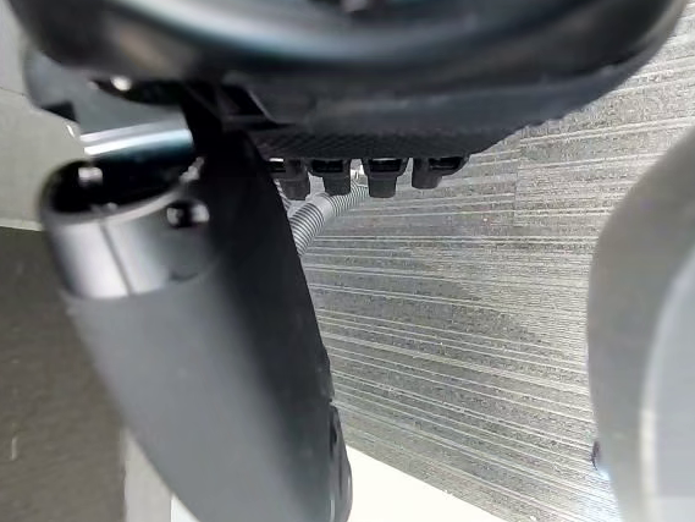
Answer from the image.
Can you tell me whether the carpet at (451, 302) or pixel (304, 382) is closer to the camera? pixel (304, 382)
pixel (29, 43) or pixel (525, 454) nearer to camera pixel (29, 43)
How far does pixel (188, 449) lie from the point of view of this shot in meters? No need to be exact. roughly 0.06m
